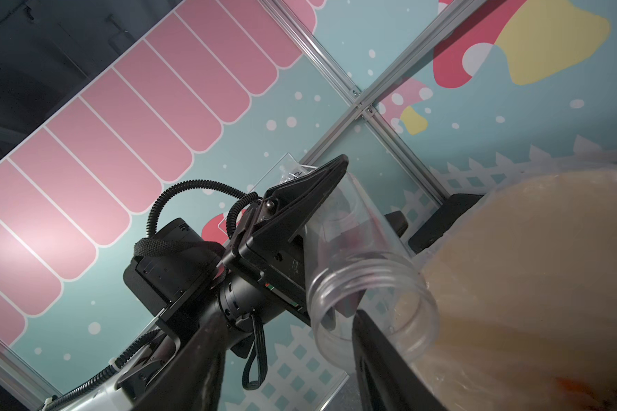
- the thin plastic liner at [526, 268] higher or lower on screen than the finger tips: higher
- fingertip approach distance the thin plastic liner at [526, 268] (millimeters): 104
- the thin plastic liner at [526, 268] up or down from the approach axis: down
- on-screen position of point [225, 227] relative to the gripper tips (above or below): above
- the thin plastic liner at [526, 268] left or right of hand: right
